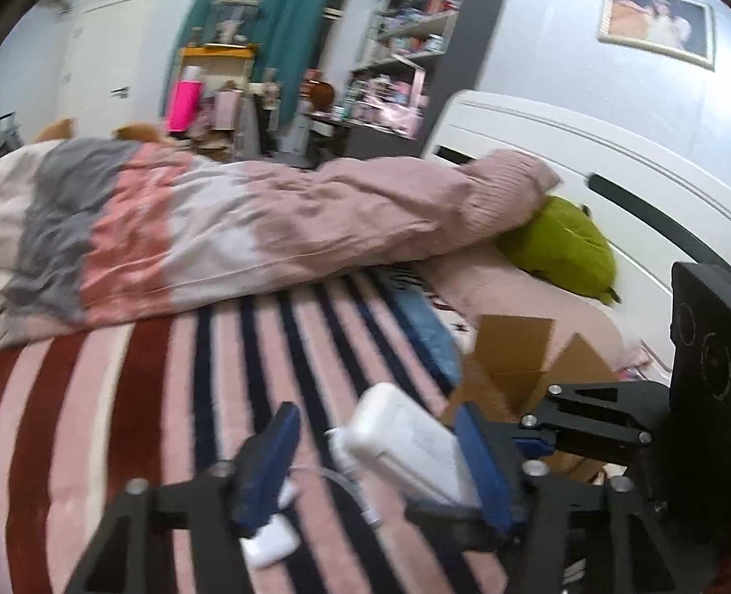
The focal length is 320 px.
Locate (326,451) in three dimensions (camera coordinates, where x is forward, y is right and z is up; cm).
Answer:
(31.3, -4.4, -16.8)

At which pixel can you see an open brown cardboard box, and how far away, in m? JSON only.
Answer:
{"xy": [514, 358], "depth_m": 0.330}

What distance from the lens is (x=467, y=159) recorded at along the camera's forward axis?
1.19m

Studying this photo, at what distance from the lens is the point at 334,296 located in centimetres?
58.3

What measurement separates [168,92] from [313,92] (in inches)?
49.98

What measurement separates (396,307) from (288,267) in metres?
0.22

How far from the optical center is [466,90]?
1295mm

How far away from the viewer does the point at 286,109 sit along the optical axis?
7.514 feet

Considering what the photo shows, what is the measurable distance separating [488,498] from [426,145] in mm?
1618

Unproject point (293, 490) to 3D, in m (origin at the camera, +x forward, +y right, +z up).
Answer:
(0.259, -0.072, -0.185)

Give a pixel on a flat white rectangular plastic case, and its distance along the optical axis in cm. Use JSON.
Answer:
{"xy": [411, 445], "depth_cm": 11.9}

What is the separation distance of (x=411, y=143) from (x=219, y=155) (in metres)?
1.65

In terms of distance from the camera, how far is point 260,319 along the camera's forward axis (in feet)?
1.57

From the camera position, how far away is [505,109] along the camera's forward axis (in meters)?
1.01

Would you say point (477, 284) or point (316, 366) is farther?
point (477, 284)

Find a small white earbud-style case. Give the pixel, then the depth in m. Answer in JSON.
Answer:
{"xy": [272, 542], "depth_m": 0.201}

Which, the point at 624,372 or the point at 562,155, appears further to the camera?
the point at 562,155

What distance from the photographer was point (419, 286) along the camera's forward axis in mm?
688

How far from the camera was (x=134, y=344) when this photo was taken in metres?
0.35

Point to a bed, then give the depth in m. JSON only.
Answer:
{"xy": [123, 388], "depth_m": 0.290}

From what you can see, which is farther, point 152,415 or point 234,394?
point 234,394
